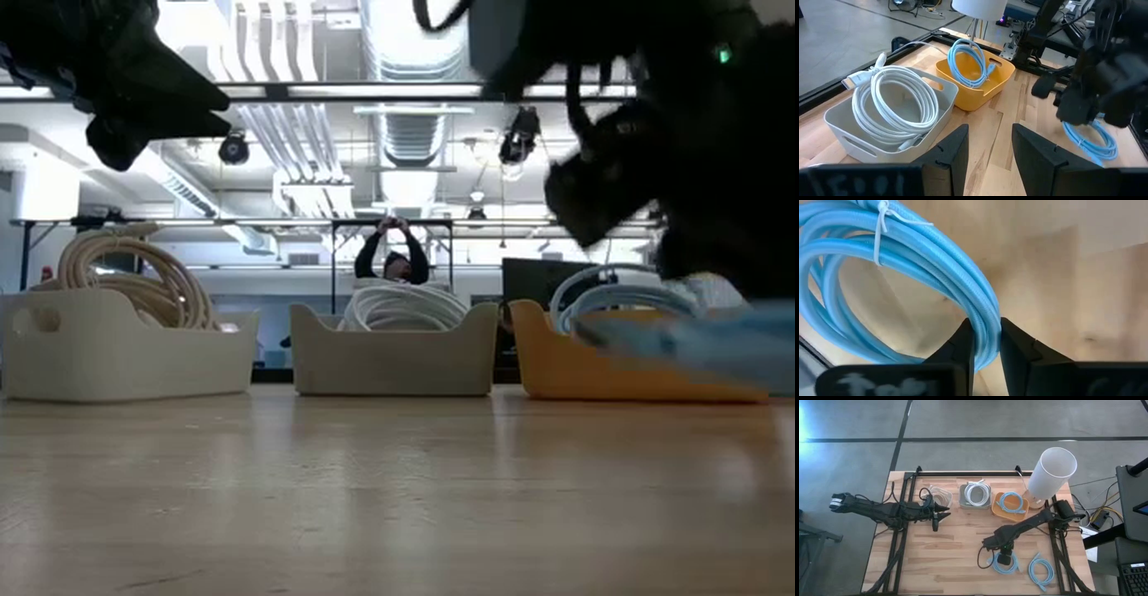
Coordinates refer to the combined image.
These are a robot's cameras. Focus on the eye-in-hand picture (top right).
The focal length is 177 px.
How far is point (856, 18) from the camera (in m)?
3.054
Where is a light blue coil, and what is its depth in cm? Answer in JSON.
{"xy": [969, 60], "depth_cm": 55.1}
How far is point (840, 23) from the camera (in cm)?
279.3
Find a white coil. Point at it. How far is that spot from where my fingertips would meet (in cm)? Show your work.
Where the fingertips would meet: at (991, 130), depth ≈ 11.0 cm
White coil: at (902, 103), depth ≈ 40.3 cm
Ahead = object depth − fingertip depth = 40.3 − 11.0 = 29.3 cm
Right of the fingertips ≈ -17.5 cm
Down from the fingertips ≈ -1.0 cm
Straight-line distance = √(ahead² + right² + down²) = √(29.3² + (-17.5)² + (-1.0)²) = 34.1 cm
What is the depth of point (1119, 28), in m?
0.246
